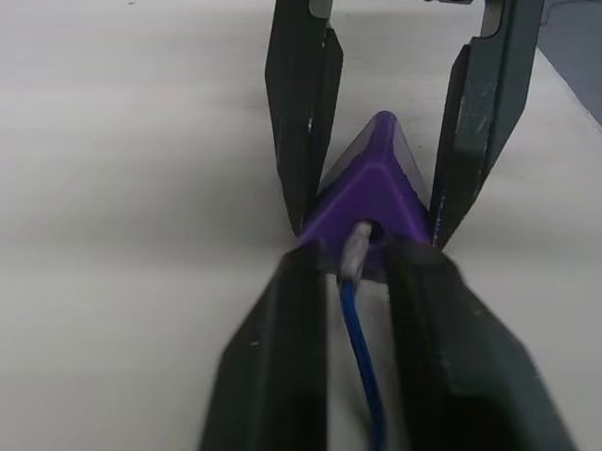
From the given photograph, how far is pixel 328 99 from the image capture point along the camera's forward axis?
113 millimetres

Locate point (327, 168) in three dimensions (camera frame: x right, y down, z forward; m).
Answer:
(0.008, -0.017, 0.139)

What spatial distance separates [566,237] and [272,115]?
85 millimetres

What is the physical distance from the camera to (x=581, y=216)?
0.417 ft

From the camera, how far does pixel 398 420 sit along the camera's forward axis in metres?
0.082

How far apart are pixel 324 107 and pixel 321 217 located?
27 millimetres

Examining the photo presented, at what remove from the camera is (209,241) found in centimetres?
12.1

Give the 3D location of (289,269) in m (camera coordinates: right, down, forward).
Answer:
(-0.002, 0.008, 0.079)

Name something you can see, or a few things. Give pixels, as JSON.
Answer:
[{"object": "lace", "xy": [357, 338]}]

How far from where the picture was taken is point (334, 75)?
11.6 centimetres

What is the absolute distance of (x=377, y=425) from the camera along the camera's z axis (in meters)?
0.082

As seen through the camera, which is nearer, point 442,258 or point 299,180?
point 442,258

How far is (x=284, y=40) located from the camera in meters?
0.107

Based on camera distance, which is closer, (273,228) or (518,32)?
(518,32)

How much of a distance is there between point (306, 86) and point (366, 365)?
2.46 inches

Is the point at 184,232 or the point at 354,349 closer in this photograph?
the point at 354,349

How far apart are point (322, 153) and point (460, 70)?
0.037m

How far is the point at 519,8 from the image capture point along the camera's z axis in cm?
9.5
